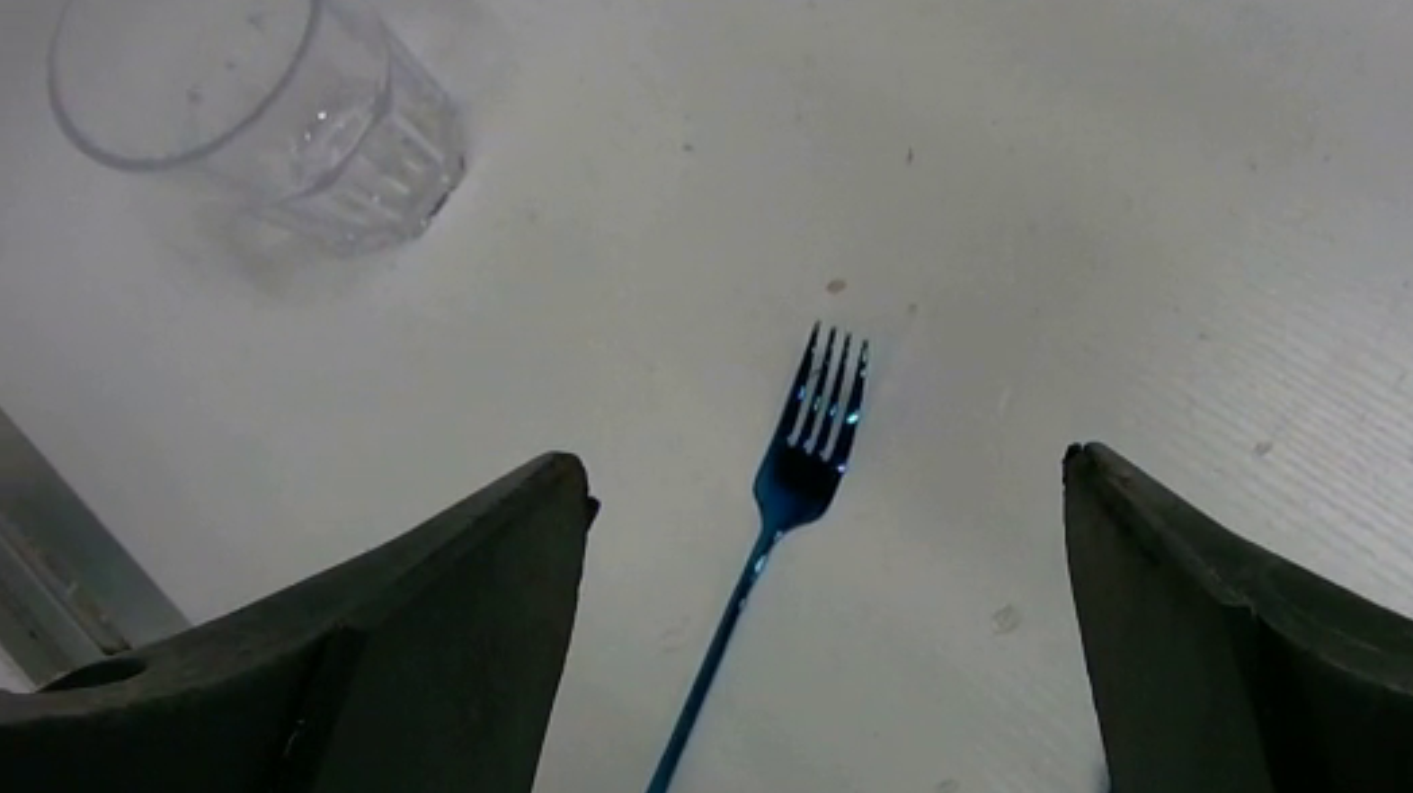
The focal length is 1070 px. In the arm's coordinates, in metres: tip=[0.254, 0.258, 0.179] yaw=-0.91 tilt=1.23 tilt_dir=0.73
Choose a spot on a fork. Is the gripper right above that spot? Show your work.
Fork: pixel (804, 467)
Spot straight below the gripper: (948, 593)
Gap right in the image ≈ -0.040 m
Gap up in the image ≈ 0.036 m
Image right, in the arm's axes = (cos(yaw), sin(yaw)) = (cos(-0.91), sin(-0.91)) = (0.614, -0.790)
Image up, in the arm's axes = (-sin(yaw), cos(yaw)) = (0.790, 0.614)
Move = gap right * image right + gap up * image up = -0.040 * (0.614, -0.790) + 0.036 * (0.790, 0.614) = (0.004, 0.054) m
Goal = tip + move = (0.254, 0.258) + (0.004, 0.054) = (0.258, 0.312) m
Length of the move = sqrt(0.004^2 + 0.054^2) = 0.054 m
Lined up (within 0.02 m)? 0.054 >= 0.02, so no
